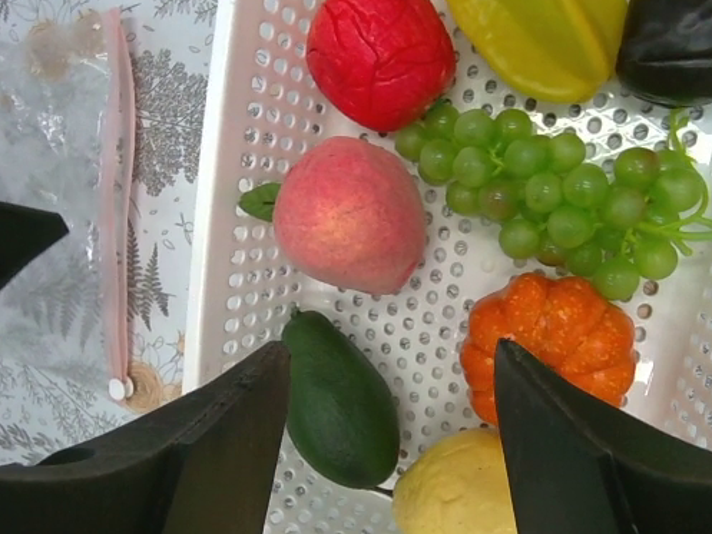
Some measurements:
Answer this for the image: point <666, 93> closer to the camera than point <221, 511>?
A. Yes
B. No

B

From this vantage point, how far off is point <6, 161>?
A. 426 mm
B. 844 mm

A

Of point <559, 488> and point <615, 365>, which lies nearer to the camera?
A. point <559, 488>
B. point <615, 365>

A

What's the range from the camera to point <674, 27>?
A. 435 mm
B. 141 mm
C. 299 mm
D. 206 mm

D

Could you estimate how far point <676, 103> is from the camera?
A. 422 mm
B. 1532 mm
C. 804 mm
D. 221 mm

D

Roughly how far is point <559, 488> from point <221, 511> in the actual scene?
A. 37 mm
B. 82 mm
C. 55 mm
D. 123 mm

C

